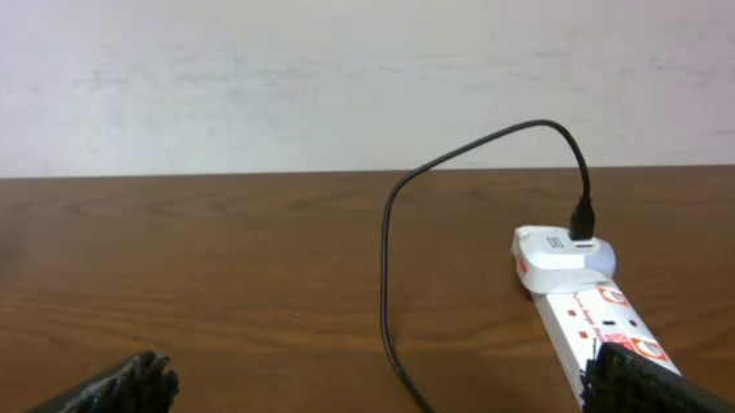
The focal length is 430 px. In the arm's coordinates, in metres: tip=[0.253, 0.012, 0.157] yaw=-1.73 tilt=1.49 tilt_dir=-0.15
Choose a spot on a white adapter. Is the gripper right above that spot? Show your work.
White adapter: pixel (557, 255)
Going straight down, the gripper lands: below the picture
Error right in the picture: about 0.136 m
Error up in the picture: about 0.208 m
Picture right, in the arm's axes = (cos(yaw), sin(yaw)) = (cos(-1.73), sin(-1.73)) = (-0.159, -0.987)
Picture up, in the arm's axes = (-sin(yaw), cos(yaw)) = (0.987, -0.159)
Move = error right * picture right + error up * picture up = 0.136 * (-0.159, -0.987) + 0.208 * (0.987, -0.159) = (0.184, -0.167) m
Target = tip + move = (0.253, 0.012) + (0.184, -0.167) = (0.437, -0.155) m
Distance to move = sqrt(0.184^2 + (-0.167)^2) = 0.248 m
Lined up (within 0.02 m)? 0.248 >= 0.02, so no
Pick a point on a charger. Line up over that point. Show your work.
Charger: pixel (383, 262)
Going straight down, the gripper lands: below the picture
Error right in the picture: about 0.003 m
Error up in the picture: about 0.271 m
Picture right, in the arm's axes = (cos(yaw), sin(yaw)) = (cos(-1.73), sin(-1.73)) = (-0.159, -0.987)
Picture up, in the arm's axes = (-sin(yaw), cos(yaw)) = (0.987, -0.159)
Move = error right * picture right + error up * picture up = 0.003 * (-0.159, -0.987) + 0.271 * (0.987, -0.159) = (0.267, -0.046) m
Target = tip + move = (0.253, 0.012) + (0.267, -0.046) = (0.520, -0.034) m
Distance to move = sqrt(0.267^2 + (-0.046)^2) = 0.271 m
Lined up before the move (within 0.02 m)? 0.271 >= 0.02, so no
